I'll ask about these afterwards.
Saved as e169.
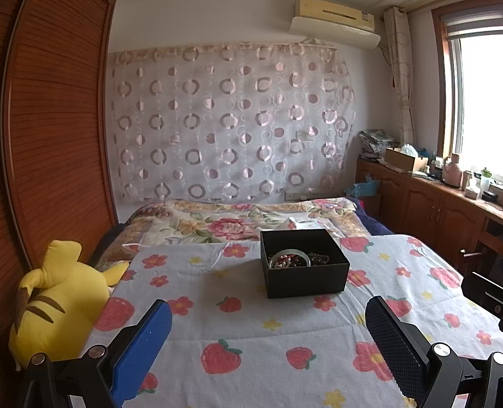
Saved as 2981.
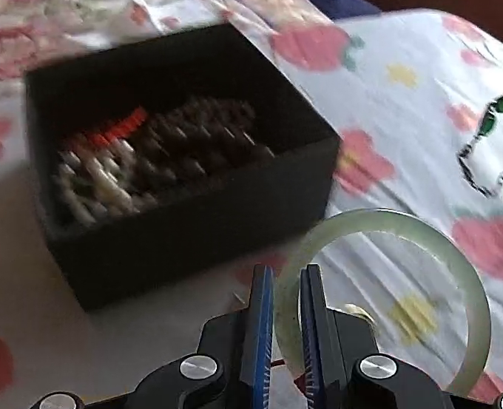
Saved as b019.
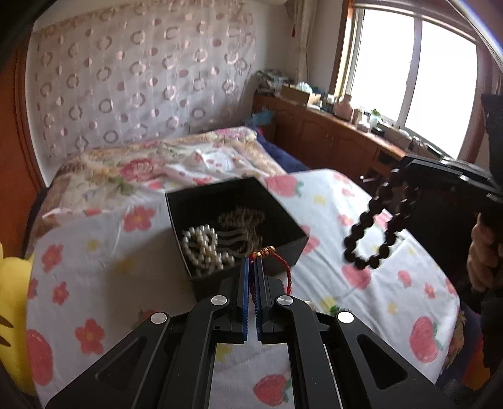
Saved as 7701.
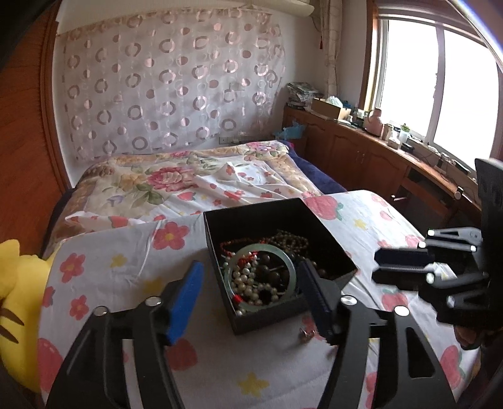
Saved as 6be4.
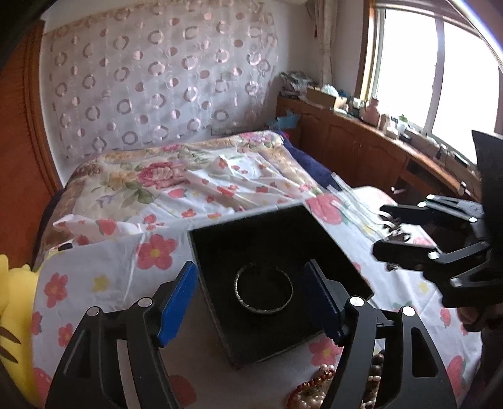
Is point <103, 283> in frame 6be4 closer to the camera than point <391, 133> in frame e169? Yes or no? Yes
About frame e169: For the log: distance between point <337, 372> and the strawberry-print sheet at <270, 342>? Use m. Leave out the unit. 0.09
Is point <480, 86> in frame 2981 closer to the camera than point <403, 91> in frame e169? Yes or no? Yes
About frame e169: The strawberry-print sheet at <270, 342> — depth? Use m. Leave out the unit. 0.26
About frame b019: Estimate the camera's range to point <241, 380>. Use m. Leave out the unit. 0.13
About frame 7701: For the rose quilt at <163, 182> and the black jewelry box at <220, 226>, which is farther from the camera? rose quilt
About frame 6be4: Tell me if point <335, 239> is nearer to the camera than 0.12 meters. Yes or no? No
